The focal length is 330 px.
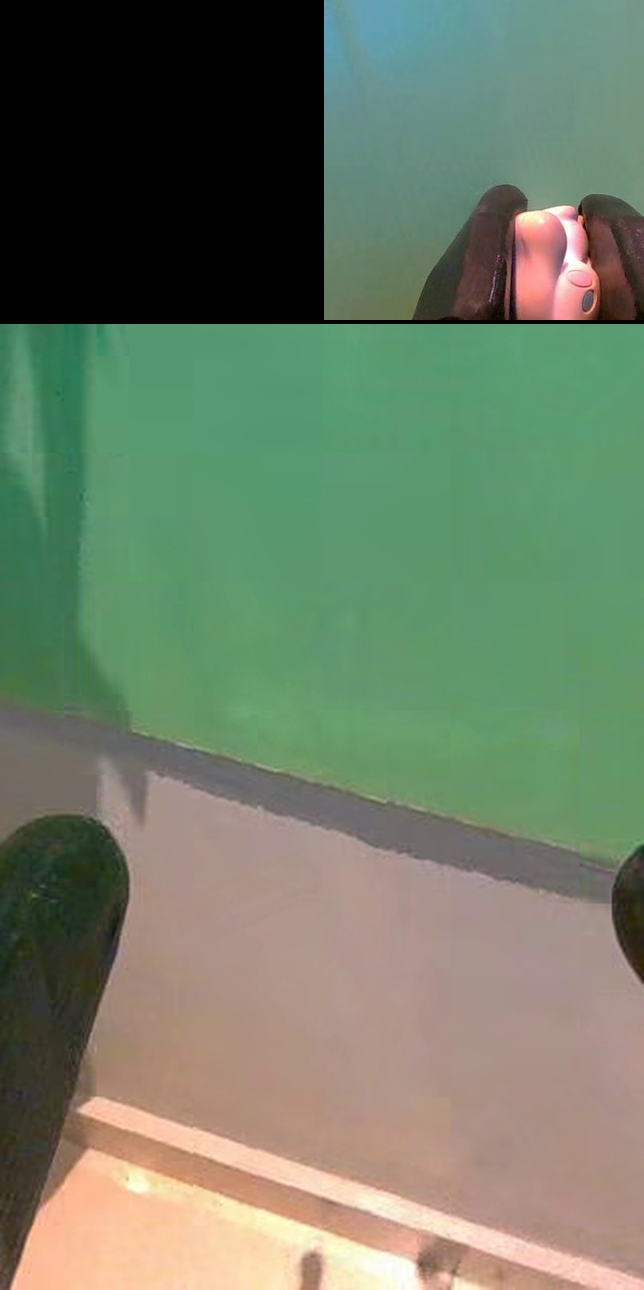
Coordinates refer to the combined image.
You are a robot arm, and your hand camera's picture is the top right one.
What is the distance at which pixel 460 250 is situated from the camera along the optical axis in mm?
67

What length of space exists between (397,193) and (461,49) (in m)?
0.050

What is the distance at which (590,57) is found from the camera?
0.123 metres

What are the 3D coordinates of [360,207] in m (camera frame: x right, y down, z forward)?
(-0.035, 0.014, 0.099)

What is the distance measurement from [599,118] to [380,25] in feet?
0.262

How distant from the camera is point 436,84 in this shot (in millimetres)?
108

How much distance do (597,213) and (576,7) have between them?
0.270 feet

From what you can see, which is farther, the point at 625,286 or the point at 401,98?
the point at 401,98

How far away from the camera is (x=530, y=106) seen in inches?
4.53

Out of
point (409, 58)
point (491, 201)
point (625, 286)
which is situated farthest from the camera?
point (409, 58)

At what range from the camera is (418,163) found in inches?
4.11

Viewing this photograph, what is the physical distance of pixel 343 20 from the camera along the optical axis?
0.105m

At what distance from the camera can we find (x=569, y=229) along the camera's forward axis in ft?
0.268

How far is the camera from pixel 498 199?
0.288ft

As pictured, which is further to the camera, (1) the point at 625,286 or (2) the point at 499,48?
(2) the point at 499,48

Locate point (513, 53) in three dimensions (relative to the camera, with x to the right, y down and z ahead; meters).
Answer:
(0.010, -0.036, 0.115)

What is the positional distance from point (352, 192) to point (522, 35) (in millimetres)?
75
